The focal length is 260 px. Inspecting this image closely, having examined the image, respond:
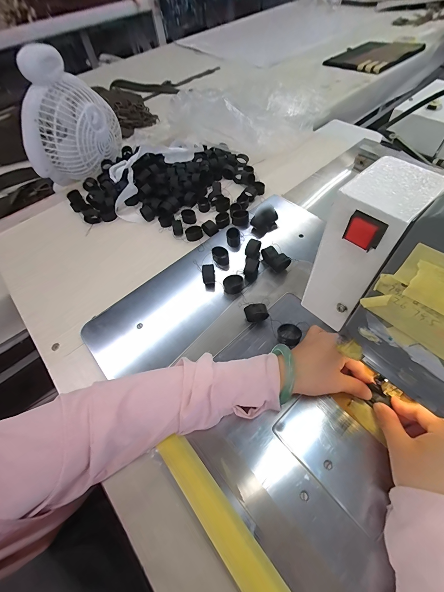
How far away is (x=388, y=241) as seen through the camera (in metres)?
0.15

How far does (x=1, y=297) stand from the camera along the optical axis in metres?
0.52

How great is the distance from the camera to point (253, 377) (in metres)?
0.28

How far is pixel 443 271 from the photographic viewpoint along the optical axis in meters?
0.13

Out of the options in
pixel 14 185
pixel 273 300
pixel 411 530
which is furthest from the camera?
pixel 14 185

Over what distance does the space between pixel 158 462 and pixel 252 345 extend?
18.0 centimetres

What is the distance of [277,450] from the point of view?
0.960 feet

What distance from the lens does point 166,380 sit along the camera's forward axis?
28.0 centimetres

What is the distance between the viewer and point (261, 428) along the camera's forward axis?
30.5cm

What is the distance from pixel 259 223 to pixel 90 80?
60.37 inches

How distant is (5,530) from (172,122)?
91.9 cm

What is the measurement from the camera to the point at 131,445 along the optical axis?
27.8 centimetres

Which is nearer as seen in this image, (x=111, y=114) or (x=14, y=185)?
(x=111, y=114)

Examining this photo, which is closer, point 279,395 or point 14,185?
point 279,395

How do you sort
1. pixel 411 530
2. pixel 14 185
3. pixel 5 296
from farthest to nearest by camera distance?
pixel 14 185 > pixel 5 296 > pixel 411 530

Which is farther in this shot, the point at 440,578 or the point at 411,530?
the point at 411,530

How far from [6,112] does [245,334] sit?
1384 mm

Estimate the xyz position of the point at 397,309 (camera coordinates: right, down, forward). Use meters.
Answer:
(0.109, 0.008, 0.159)

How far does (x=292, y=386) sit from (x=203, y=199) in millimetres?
436

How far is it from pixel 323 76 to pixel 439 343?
4.401 ft

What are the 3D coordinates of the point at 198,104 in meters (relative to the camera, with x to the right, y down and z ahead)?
(-0.064, -0.518, 0.697)

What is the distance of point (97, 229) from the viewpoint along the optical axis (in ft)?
1.80

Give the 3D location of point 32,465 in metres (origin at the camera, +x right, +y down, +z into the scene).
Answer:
(-0.160, 0.143, 0.218)
